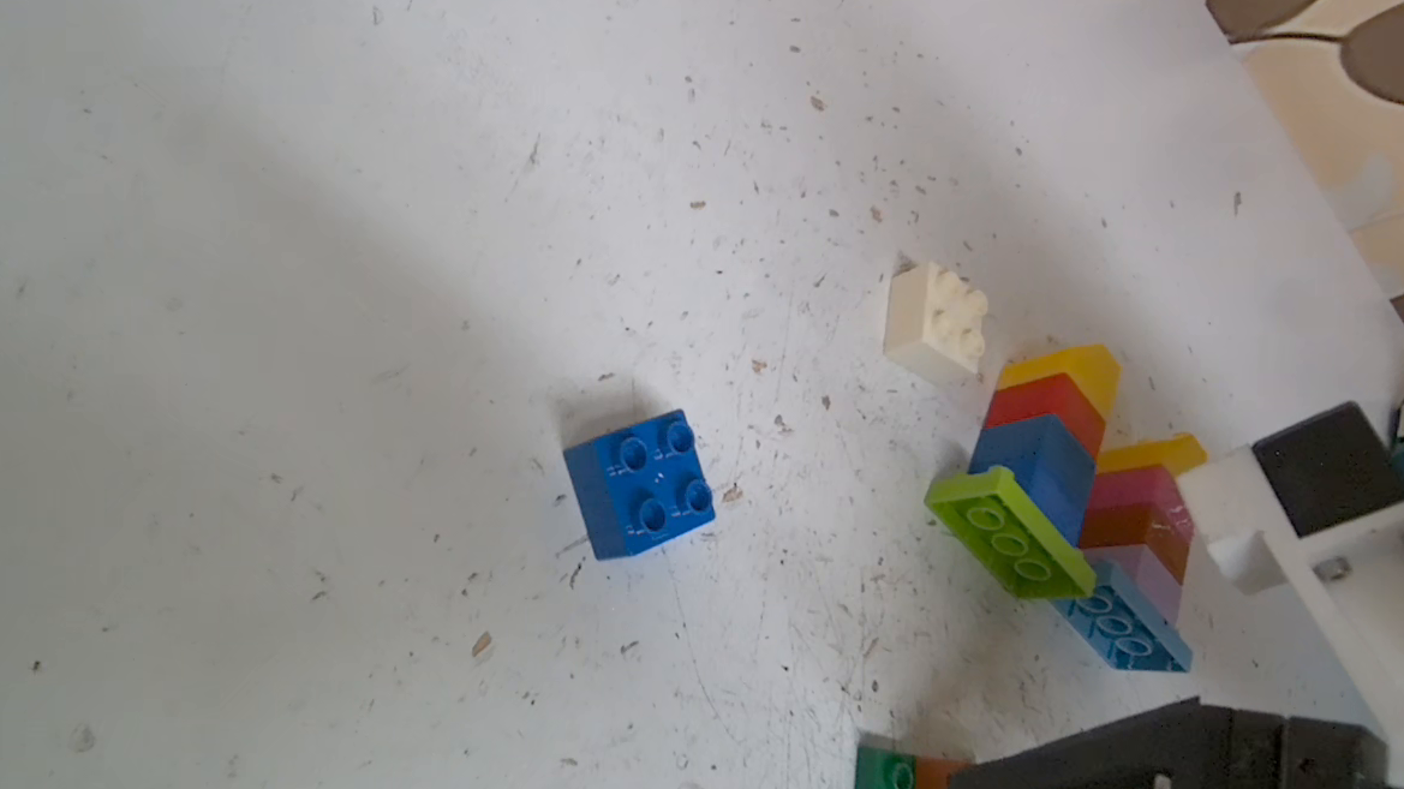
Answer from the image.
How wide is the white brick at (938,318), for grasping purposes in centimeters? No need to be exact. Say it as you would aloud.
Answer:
four centimetres
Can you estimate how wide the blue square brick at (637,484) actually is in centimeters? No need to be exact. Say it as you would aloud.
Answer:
four centimetres
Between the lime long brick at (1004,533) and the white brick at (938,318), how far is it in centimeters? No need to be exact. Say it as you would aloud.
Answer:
eight centimetres
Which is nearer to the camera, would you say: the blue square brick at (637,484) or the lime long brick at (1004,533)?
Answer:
the blue square brick
